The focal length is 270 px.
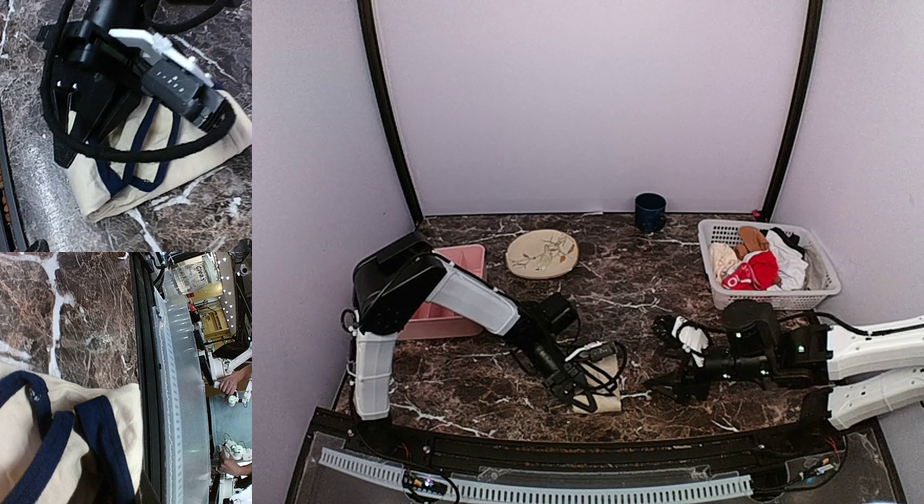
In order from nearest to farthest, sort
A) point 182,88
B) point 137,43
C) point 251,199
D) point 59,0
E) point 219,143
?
point 182,88 → point 137,43 → point 251,199 → point 219,143 → point 59,0

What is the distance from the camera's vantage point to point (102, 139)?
0.711 ft

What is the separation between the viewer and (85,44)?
0.173 m

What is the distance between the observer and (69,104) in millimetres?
219

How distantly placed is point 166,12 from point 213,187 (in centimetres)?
23.2

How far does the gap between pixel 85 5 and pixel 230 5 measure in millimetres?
239

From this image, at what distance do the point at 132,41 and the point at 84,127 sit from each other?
2.78 inches

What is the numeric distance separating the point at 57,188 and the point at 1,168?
6.5cm

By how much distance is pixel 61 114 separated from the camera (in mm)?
213

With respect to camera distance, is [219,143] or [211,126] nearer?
[211,126]

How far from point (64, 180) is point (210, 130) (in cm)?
14.2

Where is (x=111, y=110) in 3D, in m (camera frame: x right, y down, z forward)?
(-0.011, -0.012, 0.209)

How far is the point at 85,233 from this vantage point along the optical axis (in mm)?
209

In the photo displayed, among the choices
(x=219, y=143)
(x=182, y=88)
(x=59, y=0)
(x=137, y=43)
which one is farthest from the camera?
(x=59, y=0)

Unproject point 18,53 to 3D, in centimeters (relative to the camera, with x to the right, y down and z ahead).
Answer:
(-13.9, -9.2, 32.5)

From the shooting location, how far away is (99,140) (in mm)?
214

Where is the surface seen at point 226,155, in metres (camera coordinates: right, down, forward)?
(0.086, 0.026, 0.223)

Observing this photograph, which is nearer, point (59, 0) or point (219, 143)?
point (219, 143)

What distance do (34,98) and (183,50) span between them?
0.565ft

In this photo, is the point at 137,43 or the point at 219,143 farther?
the point at 219,143

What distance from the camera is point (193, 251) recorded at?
7.53 inches

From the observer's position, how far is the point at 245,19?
1.024 feet

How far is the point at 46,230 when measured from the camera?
0.698 feet
